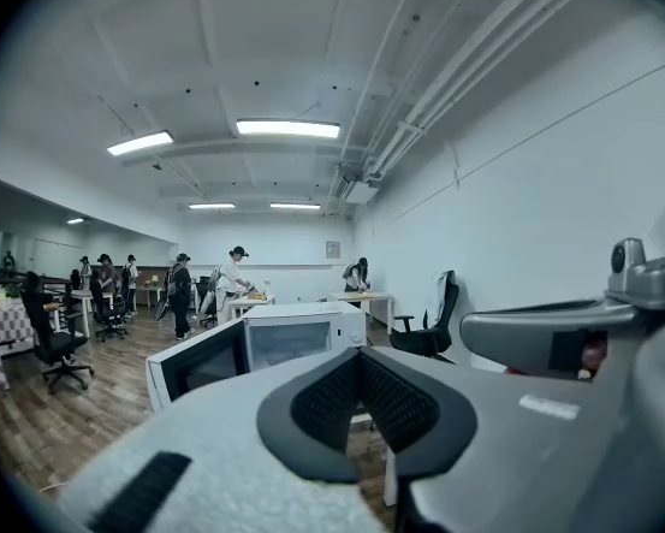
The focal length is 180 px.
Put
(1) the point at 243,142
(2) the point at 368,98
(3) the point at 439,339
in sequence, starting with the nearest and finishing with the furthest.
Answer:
(3) the point at 439,339
(2) the point at 368,98
(1) the point at 243,142

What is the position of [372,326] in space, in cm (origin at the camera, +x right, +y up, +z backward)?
(86.9, -135.3, -387.9)

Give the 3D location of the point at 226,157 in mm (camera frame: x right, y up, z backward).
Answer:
(-2197, 2185, -3122)

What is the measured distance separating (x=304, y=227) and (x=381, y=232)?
262.2 cm

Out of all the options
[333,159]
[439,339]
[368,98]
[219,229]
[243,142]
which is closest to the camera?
[439,339]

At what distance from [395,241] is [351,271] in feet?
3.814

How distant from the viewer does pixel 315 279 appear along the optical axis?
542.3 centimetres

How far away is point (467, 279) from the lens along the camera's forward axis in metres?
1.644

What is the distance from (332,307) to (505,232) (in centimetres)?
164.6

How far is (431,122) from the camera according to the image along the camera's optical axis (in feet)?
5.001

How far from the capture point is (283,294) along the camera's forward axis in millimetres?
5202

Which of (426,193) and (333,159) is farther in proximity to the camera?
(333,159)

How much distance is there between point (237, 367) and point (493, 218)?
2.117 metres

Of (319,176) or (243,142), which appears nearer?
(243,142)

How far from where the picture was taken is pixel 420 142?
2.234 meters

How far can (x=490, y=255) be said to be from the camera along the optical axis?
4.444 feet

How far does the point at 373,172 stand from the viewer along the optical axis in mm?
2826

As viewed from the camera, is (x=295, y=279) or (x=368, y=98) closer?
(x=368, y=98)

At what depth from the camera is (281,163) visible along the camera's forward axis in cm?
345.2

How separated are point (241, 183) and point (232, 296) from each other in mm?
2939

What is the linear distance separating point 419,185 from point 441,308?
1.852 metres

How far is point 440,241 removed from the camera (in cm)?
204.8

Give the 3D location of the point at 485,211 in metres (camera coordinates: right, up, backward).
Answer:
(1.488, 0.544, -1.375)
